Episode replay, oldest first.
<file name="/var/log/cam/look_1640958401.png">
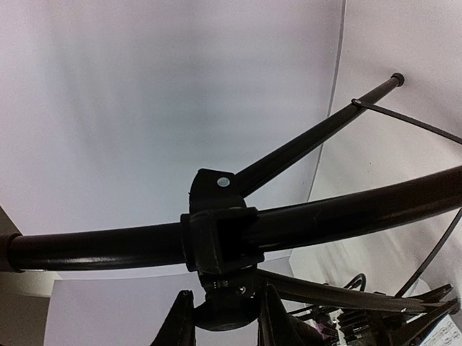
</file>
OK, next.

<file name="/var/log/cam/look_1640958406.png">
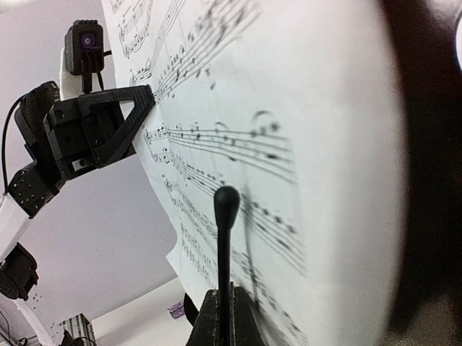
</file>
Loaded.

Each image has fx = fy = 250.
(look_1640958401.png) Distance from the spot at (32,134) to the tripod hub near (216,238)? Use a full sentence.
The tripod hub near (216,238) and the spot at (32,134) sit about 55 cm from each other.
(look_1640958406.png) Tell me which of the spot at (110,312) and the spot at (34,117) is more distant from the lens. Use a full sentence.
Of the spot at (110,312) and the spot at (34,117), the camera is farther from the spot at (110,312).
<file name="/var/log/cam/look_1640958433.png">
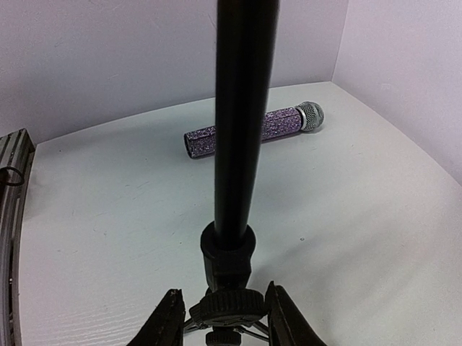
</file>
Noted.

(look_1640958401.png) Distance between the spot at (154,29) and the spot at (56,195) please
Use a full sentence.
Taking depth into account, the spot at (154,29) and the spot at (56,195) are 47 cm apart.
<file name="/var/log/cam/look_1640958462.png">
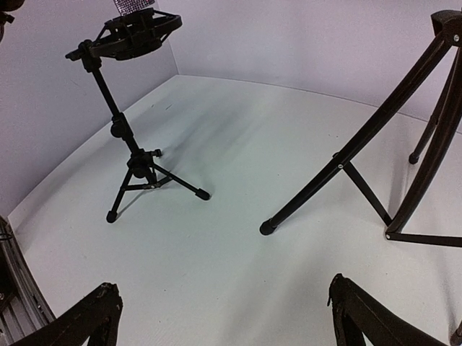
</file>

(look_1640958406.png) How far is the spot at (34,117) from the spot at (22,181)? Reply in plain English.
Straight-line distance, the spot at (34,117) to the spot at (22,181): 8 cm.
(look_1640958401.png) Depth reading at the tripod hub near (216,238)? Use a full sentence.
The range from the camera to the tripod hub near (216,238) is 8 cm.
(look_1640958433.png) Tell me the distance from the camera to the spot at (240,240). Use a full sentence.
The camera sees the spot at (240,240) at a depth of 8 cm.
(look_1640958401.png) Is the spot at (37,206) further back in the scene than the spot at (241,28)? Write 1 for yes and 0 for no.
1
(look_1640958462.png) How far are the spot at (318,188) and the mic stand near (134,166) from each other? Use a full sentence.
The distance from the spot at (318,188) to the mic stand near (134,166) is 27 cm.
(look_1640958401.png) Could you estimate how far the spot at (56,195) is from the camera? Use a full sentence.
From where the picture was taken, the spot at (56,195) is about 54 cm away.
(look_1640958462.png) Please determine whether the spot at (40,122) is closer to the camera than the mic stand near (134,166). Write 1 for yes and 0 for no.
0
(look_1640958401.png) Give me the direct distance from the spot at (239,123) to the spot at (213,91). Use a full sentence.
The distance separating the spot at (239,123) and the spot at (213,91) is roughly 9 cm.
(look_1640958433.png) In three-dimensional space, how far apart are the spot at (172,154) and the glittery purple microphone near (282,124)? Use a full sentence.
The real-world distance between the spot at (172,154) and the glittery purple microphone near (282,124) is approximately 17 cm.
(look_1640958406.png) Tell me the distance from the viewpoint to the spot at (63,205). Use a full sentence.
The spot at (63,205) appears at a camera distance of 57 cm.
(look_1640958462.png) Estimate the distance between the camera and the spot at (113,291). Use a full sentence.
The depth at the spot at (113,291) is 9 cm.
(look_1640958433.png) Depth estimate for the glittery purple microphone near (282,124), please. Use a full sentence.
The glittery purple microphone near (282,124) appears at a camera distance of 37 cm.
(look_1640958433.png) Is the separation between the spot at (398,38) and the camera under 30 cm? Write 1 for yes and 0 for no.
0
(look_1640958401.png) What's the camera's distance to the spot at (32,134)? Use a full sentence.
By my estimate, the spot at (32,134) is 42 cm from the camera.
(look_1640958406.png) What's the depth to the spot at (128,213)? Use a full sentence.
The spot at (128,213) appears at a camera distance of 69 cm.
